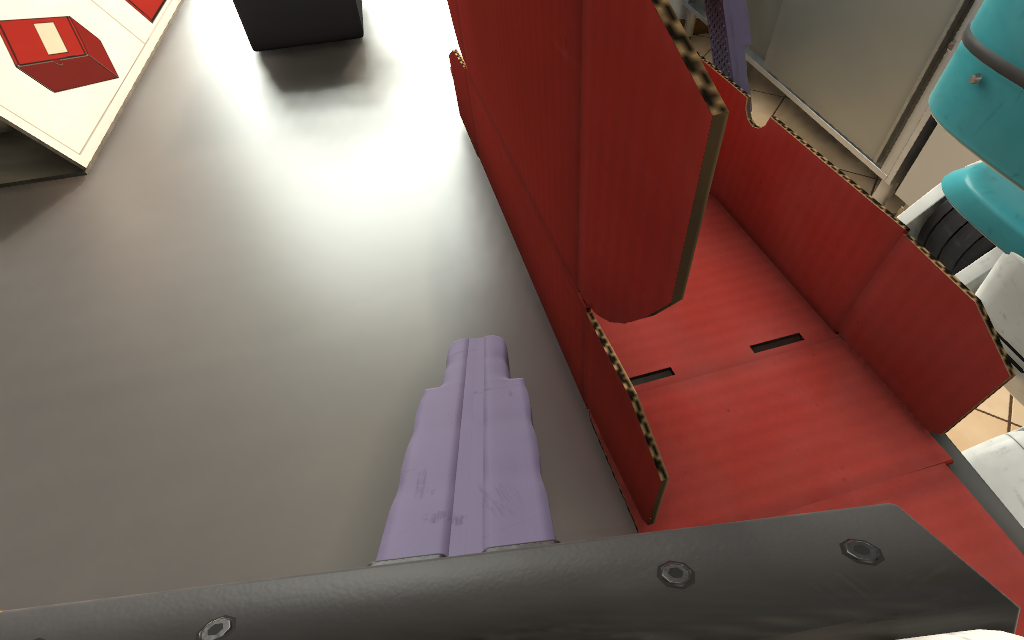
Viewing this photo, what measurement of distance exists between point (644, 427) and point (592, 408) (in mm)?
60

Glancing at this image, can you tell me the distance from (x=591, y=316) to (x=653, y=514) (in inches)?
2.99

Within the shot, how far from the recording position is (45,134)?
0.376m

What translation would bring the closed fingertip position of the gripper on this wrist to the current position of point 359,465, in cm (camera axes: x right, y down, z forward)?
(-5.5, 4.6, 2.6)

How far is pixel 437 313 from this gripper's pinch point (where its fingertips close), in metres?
0.089

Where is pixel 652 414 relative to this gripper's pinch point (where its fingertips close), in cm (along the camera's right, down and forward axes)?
(7.6, 2.5, 3.2)

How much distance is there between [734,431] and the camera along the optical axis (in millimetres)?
232

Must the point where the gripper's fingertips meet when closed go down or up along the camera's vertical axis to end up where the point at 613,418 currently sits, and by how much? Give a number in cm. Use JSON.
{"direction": "down", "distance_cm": 2.0}

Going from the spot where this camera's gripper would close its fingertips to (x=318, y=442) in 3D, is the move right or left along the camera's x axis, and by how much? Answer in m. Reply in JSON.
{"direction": "left", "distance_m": 0.076}

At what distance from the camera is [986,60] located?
0.366 metres

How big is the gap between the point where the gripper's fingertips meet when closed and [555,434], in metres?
0.056

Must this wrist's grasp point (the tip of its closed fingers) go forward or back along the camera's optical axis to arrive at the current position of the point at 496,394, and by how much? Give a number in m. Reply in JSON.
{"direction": "back", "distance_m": 0.058}

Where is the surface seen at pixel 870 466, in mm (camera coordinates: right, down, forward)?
(149, 61, 219)

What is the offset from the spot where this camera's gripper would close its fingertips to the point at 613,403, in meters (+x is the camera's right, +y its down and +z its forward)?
(0.050, 0.013, -0.011)

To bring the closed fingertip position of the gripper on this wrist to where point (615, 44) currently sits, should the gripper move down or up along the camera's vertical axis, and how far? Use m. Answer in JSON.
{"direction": "up", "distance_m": 0.076}

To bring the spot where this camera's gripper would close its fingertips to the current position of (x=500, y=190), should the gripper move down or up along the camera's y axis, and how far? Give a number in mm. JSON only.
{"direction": "up", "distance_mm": 97}

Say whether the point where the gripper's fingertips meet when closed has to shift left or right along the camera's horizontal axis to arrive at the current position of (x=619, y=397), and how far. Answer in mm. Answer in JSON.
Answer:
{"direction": "right", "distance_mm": 50}

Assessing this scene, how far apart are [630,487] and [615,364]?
59mm

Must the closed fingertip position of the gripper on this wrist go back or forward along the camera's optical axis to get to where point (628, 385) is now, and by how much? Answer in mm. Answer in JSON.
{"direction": "back", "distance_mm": 30}

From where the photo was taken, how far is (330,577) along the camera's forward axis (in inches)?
2.89
